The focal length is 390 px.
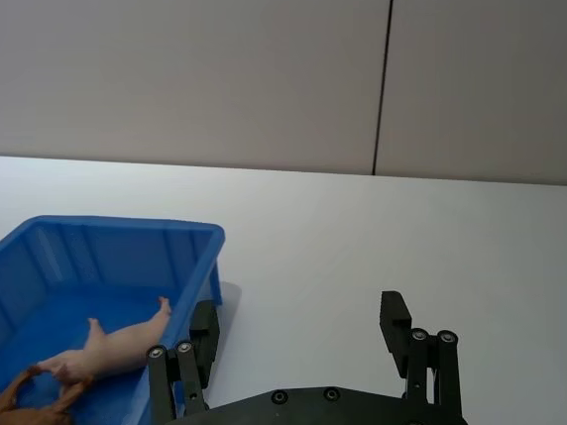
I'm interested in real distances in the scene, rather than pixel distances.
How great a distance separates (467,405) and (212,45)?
475 millimetres

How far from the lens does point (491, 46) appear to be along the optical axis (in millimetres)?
443

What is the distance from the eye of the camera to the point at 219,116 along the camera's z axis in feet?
1.811

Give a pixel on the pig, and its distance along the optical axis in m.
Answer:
(111, 347), 0.275 m

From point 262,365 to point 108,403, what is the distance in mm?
110

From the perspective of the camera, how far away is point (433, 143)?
0.516 meters

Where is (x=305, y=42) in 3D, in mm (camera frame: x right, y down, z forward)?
(28, -211, 479)

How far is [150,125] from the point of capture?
1.900ft

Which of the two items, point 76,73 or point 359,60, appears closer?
point 359,60

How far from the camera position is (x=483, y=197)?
1.600 ft

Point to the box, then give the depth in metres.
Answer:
(121, 228), 0.333 metres

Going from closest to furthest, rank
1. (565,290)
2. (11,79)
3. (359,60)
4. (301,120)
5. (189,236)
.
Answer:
1. (189,236)
2. (565,290)
3. (359,60)
4. (301,120)
5. (11,79)

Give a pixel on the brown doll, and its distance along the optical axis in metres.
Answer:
(16, 420), 0.235 metres

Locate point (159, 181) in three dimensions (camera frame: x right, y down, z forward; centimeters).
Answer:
(-17.4, -4.3, 54.7)

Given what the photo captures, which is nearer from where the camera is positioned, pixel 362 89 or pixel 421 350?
pixel 421 350

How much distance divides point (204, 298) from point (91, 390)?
0.326ft

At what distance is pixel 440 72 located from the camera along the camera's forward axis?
1.536 ft

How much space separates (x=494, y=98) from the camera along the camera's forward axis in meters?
0.472

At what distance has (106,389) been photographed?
0.278 m

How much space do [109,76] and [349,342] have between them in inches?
19.02
